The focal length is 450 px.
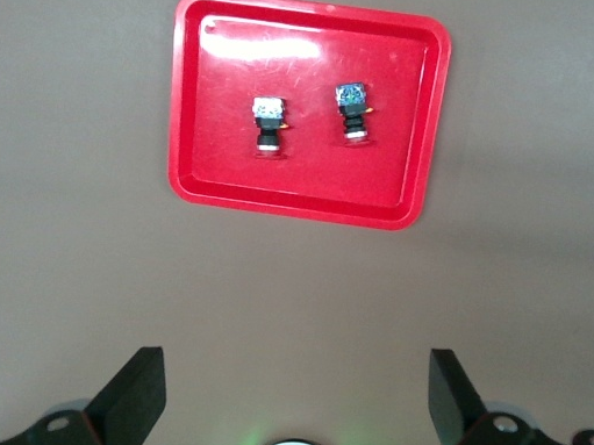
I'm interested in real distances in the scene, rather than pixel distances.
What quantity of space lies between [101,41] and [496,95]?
1.679 ft

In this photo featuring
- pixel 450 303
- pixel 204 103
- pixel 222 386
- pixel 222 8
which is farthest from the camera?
pixel 222 386

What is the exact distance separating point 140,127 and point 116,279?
9.07 inches

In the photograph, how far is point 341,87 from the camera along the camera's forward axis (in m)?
0.546

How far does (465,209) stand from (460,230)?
3.0 centimetres

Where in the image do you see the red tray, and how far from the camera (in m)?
(219, 131), 0.604 m

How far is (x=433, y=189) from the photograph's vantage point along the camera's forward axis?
595 mm

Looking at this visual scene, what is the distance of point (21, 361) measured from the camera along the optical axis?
74.6 cm

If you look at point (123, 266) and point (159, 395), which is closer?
point (159, 395)

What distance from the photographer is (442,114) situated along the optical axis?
565mm

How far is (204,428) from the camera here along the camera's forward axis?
748 mm

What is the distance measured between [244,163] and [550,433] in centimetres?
62.3

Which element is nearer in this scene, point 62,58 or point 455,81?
point 455,81

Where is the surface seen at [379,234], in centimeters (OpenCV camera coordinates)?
(11.5, 1.6, 62.1)

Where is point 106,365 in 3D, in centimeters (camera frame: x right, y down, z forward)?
(-29.8, 22.4, 73.1)

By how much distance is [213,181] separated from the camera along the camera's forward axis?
0.624 meters

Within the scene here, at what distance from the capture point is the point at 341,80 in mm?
567

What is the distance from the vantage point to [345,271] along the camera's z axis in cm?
64.3
